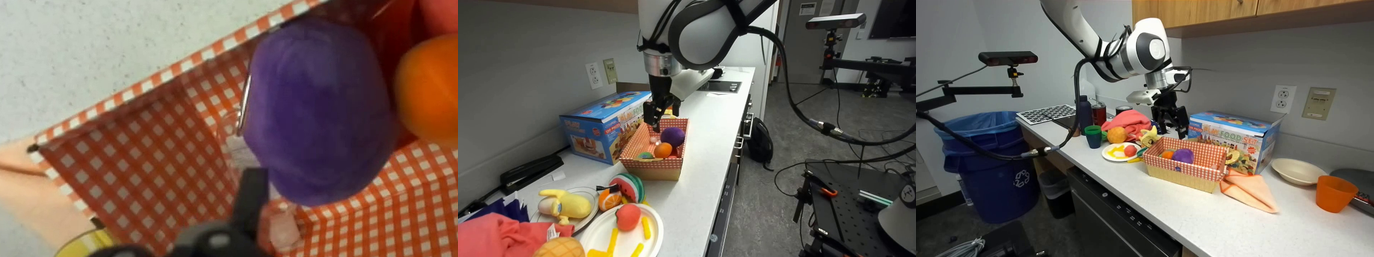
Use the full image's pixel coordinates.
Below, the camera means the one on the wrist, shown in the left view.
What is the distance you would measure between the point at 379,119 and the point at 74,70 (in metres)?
0.226

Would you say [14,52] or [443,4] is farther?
[14,52]

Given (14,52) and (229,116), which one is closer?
(229,116)

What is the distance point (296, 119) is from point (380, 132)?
0.129 ft

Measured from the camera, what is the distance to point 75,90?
0.378 metres

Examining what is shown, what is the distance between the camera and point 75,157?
0.927ft

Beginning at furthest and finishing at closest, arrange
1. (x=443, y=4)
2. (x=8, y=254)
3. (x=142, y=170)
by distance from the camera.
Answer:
(x=8, y=254), (x=142, y=170), (x=443, y=4)

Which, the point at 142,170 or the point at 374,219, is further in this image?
the point at 374,219

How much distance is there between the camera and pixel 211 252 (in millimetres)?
114

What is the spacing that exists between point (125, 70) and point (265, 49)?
0.561 ft

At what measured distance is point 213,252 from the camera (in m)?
0.113

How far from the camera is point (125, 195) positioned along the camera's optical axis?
0.980 feet

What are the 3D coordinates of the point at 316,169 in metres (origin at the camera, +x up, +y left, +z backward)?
(-0.016, -0.034, -0.210)

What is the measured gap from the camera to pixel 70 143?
28.2 cm

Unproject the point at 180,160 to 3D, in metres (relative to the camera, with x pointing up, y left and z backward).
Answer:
(-0.019, 0.028, -0.332)

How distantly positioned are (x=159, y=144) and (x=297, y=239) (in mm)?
116

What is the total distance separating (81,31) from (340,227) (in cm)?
20.5

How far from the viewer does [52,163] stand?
0.902 feet

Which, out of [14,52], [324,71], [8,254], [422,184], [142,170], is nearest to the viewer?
[324,71]

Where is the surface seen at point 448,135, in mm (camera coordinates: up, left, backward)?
(-3, -91, -217)

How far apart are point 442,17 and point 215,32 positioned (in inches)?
5.60

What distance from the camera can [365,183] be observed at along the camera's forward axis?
22.6 cm

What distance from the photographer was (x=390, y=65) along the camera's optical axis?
242 millimetres
